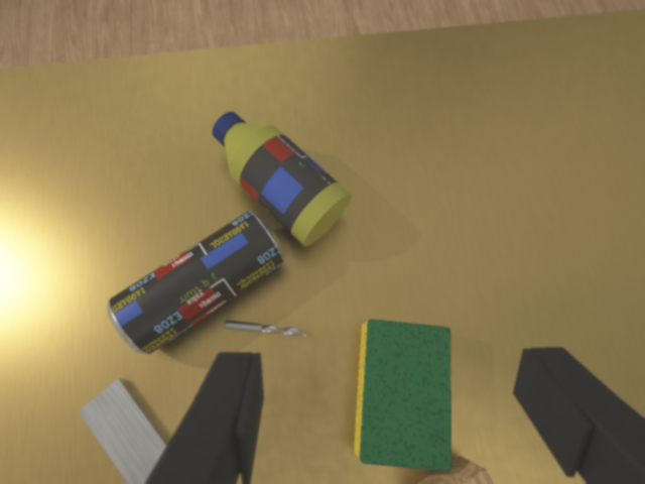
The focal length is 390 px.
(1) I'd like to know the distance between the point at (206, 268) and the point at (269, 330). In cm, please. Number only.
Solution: 8
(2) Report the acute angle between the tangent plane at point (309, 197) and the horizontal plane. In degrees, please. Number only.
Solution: 11
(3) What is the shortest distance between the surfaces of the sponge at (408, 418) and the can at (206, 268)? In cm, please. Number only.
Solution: 8
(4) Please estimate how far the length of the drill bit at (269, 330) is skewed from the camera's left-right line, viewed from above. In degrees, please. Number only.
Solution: 6
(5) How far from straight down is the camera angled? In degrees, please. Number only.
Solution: 18
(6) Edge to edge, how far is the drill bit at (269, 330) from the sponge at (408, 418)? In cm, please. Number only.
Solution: 5
